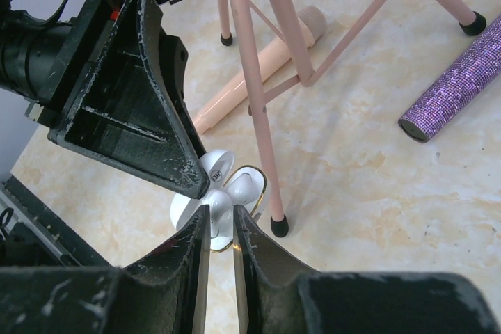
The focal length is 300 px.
**How far is the pink microphone beyond where the jaws currently end, along the gripper axis?**
I'd say 30.1 cm.

**Does the direction the gripper faces take it within 5 cm of the pink microphone? Answer yes or no.**
no

